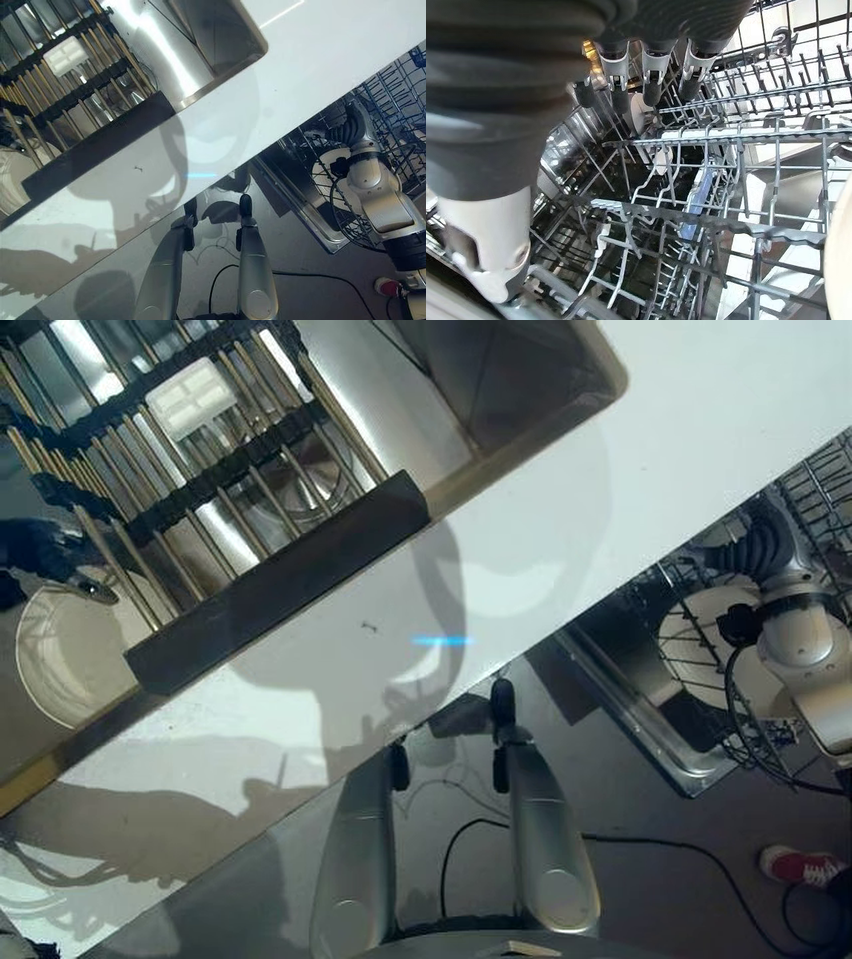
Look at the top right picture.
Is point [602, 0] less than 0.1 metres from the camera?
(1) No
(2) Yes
2
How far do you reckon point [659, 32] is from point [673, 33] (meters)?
0.005 metres.
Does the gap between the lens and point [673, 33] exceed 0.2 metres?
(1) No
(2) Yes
1
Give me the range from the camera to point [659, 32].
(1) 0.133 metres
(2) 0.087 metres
2
